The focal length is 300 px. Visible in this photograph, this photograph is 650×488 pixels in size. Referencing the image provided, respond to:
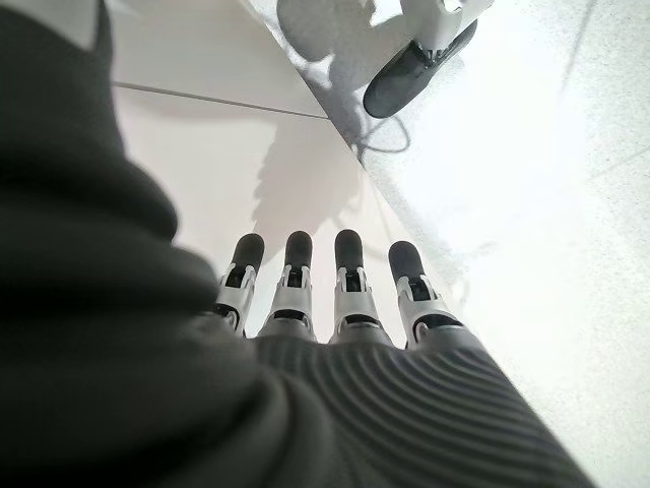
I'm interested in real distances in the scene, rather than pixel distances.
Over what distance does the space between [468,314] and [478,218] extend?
16.8 cm

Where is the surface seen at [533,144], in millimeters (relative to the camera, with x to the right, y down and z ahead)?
(329, -141, 420)

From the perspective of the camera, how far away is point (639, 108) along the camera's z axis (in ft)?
1.202

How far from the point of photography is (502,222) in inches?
18.01

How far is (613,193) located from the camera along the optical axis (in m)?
0.405

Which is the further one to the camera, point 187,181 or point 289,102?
point 289,102

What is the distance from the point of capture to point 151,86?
167mm

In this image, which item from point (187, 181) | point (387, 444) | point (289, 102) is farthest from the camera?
point (289, 102)

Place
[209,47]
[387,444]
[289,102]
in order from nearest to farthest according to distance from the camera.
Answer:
[387,444], [209,47], [289,102]

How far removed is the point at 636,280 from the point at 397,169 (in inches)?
14.72

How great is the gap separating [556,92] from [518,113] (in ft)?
0.157

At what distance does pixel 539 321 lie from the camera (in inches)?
18.82

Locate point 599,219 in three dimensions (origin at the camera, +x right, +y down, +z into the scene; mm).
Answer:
(424, -38, 418)

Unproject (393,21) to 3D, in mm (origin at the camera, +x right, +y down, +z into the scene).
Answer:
(138, -324, 436)

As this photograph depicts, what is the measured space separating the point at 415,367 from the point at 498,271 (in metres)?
0.502

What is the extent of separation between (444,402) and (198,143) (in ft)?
0.554

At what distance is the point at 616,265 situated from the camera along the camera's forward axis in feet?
1.392

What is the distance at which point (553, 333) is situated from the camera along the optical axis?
476mm

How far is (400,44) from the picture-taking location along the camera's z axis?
17.43 inches

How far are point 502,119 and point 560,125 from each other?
72mm

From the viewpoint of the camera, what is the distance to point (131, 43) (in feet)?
0.562

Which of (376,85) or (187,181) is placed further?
(376,85)

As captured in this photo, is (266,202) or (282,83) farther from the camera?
(282,83)
